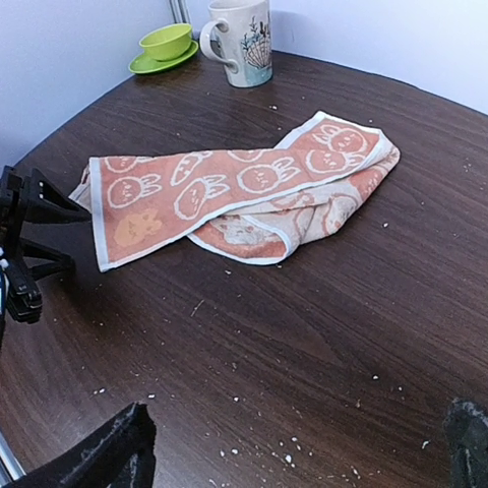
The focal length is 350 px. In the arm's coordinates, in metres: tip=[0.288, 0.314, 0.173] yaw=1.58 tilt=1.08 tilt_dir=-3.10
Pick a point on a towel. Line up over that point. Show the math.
Towel: pixel (253, 203)
Where the gripper would land: (316, 452)
Error right in the image ≈ -0.052 m
Error up in the image ≈ 0.220 m
Image right, in the arm's axes = (cos(yaw), sin(yaw)) = (cos(1.58), sin(1.58)) = (-0.009, 1.000)
Image up, in the arm's axes = (-sin(yaw), cos(yaw)) = (-1.000, -0.009)
Move = error right · image right + error up · image up = -0.052 · (-0.009, 1.000) + 0.220 · (-1.000, -0.009) = (-0.220, -0.054) m
Target = tip + move = (0.288, 0.314) + (-0.220, -0.054) = (0.068, 0.260) m
Length of the move = √((-0.220)² + (-0.054)²) = 0.227 m
Lined up to begin with (within 0.02 m)? 0.227 ≥ 0.02, so no
